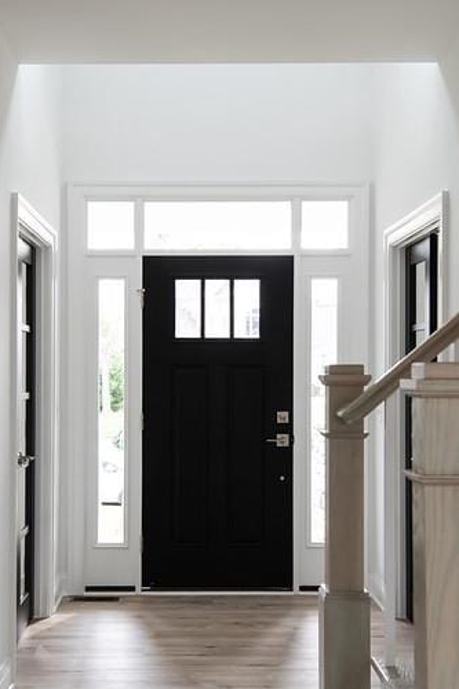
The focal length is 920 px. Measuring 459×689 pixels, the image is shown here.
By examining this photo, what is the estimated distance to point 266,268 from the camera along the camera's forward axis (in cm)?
556

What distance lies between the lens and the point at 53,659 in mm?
4211

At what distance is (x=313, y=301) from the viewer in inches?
221

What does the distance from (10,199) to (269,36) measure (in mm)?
1265

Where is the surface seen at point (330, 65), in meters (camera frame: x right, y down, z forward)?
(0.61, -1.69, 5.57)

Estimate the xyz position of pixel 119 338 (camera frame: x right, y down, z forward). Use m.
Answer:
(-0.67, -0.04, 5.57)

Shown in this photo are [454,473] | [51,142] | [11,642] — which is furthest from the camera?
[51,142]

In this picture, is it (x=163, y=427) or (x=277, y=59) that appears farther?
(x=163, y=427)

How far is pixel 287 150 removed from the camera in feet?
18.2

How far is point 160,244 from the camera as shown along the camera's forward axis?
5563mm

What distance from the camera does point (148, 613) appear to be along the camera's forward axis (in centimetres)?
506

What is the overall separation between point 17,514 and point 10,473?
16.6 inches

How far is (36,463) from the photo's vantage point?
16.1ft

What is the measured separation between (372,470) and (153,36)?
2.85 metres

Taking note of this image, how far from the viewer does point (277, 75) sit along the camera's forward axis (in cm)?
555

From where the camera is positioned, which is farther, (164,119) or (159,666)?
(164,119)

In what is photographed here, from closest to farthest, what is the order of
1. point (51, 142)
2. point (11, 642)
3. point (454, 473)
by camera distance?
1. point (454, 473)
2. point (11, 642)
3. point (51, 142)

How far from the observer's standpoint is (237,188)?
18.1ft

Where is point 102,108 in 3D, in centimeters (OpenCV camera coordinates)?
(-76, -143, 553)

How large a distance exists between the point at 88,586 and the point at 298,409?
165cm

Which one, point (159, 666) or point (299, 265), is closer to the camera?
point (159, 666)

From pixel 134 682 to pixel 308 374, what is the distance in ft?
7.43

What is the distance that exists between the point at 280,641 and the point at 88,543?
1.50 m
